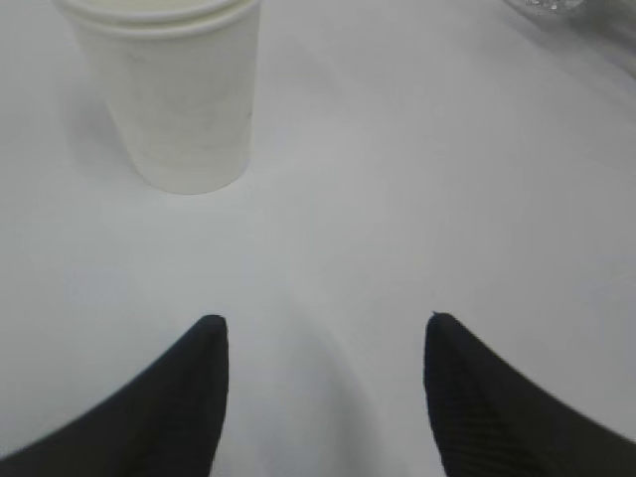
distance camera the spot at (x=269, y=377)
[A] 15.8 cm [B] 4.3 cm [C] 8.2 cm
[A] 15.8 cm
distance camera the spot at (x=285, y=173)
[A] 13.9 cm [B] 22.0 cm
[B] 22.0 cm
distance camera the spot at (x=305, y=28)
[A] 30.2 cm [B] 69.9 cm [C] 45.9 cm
[A] 30.2 cm
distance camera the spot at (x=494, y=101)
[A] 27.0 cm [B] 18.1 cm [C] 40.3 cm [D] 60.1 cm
[A] 27.0 cm
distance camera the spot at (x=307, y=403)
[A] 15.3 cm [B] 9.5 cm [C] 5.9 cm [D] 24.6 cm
[A] 15.3 cm
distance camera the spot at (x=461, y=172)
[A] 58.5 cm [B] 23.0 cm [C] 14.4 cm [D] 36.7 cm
[B] 23.0 cm
